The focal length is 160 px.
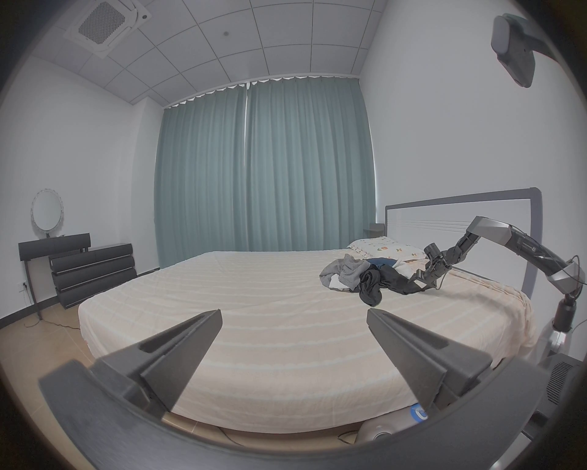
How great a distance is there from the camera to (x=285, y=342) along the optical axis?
0.39 meters

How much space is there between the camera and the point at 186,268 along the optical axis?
3.472 ft

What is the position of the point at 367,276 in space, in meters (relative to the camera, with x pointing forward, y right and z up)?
(0.691, 0.349, -0.194)

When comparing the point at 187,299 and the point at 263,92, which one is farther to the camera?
the point at 263,92

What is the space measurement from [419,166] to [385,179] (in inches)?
23.19

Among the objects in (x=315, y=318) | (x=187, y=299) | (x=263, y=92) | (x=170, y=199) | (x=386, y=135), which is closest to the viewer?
(x=315, y=318)

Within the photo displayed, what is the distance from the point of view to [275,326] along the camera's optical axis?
0.46 meters

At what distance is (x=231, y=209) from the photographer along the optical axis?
6.544 ft

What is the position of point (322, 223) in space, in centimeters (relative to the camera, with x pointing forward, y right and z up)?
(194.9, 36.9, 14.2)

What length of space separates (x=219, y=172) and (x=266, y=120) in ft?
3.11

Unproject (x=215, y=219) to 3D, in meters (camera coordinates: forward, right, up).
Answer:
(2.025, -1.039, 0.201)

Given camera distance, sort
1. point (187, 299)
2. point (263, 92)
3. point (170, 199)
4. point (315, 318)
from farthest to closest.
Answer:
point (170, 199) → point (263, 92) → point (187, 299) → point (315, 318)

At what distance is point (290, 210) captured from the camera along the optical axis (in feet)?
6.42

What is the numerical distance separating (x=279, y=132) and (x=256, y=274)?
5.989 ft

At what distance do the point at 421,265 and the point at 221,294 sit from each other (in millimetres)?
1233

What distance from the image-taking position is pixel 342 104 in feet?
5.82

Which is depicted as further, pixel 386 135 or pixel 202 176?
pixel 202 176

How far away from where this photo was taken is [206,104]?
187.1 centimetres

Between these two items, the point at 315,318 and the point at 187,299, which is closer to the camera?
the point at 315,318

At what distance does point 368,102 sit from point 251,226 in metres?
2.33

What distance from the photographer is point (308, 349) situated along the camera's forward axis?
35.8 centimetres

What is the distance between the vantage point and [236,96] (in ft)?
6.03

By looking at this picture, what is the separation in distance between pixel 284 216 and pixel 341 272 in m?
1.36
